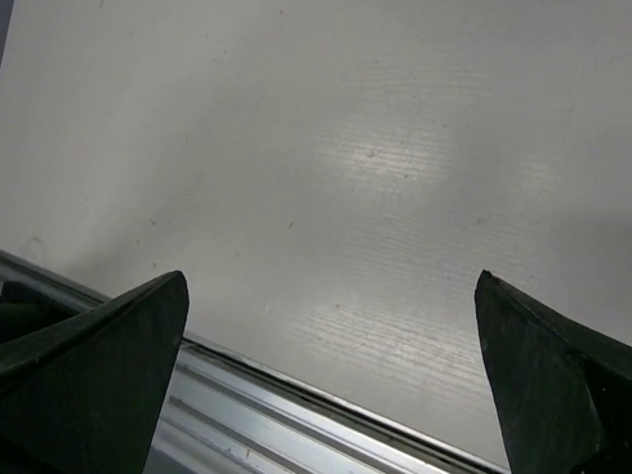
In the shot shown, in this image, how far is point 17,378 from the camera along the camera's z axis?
78mm

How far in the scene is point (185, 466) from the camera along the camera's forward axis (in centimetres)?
43.4

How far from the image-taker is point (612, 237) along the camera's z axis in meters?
0.264

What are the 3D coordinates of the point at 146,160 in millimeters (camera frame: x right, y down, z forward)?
(-166, -76, 505)

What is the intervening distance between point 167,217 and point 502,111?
1.028 feet

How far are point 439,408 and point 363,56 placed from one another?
25.1 cm

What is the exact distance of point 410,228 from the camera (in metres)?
0.335

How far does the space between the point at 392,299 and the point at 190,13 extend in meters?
0.346

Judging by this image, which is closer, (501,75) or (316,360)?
(501,75)

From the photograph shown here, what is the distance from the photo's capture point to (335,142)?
37.6cm

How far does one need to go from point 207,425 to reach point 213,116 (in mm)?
265

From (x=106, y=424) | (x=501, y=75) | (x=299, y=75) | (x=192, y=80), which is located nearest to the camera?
(x=106, y=424)

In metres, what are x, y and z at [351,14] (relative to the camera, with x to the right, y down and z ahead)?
(0.027, -0.169, 0.379)

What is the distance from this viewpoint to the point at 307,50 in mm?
400

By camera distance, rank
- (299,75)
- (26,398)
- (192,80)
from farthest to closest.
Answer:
(192,80), (299,75), (26,398)

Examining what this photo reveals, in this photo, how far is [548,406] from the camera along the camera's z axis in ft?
0.307

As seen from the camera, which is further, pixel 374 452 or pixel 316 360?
pixel 316 360

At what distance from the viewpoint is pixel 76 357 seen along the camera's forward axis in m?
0.094

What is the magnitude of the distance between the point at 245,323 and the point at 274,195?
4.15 inches

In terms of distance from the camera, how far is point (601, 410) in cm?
7.4

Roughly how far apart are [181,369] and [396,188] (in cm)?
24.9

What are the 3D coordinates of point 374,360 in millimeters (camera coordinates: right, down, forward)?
(40, 83, 341)

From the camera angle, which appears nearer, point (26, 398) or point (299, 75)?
point (26, 398)
